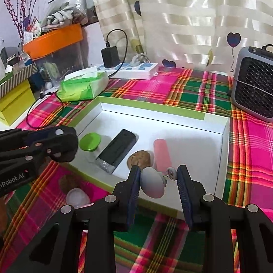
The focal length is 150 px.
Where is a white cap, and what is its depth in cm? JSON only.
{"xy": [76, 197], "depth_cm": 14.6}
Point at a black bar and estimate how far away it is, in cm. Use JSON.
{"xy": [119, 148], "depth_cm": 19.8}
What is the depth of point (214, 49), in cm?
35.5
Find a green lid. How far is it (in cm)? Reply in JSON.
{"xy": [89, 141], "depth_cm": 19.4}
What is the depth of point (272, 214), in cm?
12.3
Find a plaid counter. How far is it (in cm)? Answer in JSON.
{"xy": [268, 154], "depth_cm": 19.3}
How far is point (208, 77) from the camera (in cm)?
40.2
